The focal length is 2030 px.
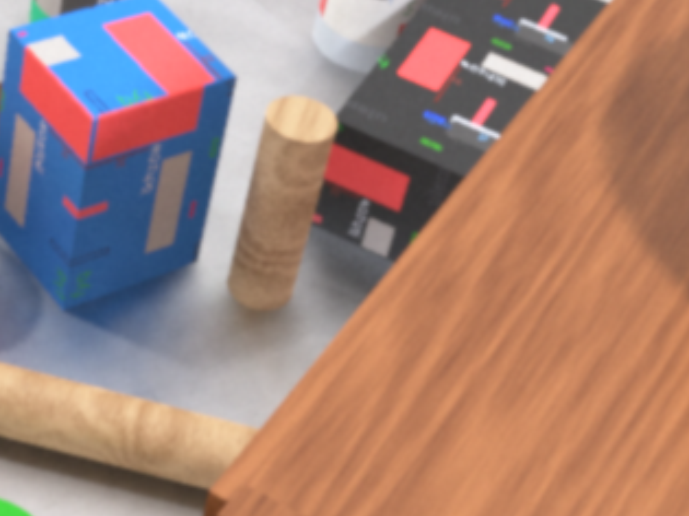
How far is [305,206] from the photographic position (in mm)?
753

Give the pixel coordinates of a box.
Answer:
(108,145)

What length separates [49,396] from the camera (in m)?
0.694

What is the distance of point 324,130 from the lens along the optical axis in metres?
0.737

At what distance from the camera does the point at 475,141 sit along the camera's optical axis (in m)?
0.800

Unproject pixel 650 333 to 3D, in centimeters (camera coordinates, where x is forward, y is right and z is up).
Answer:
(33.8, 5.1, -1.3)

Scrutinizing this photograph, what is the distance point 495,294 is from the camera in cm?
33.7

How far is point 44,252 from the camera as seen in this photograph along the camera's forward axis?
758 millimetres

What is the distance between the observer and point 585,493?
307 mm

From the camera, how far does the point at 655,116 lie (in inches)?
15.11
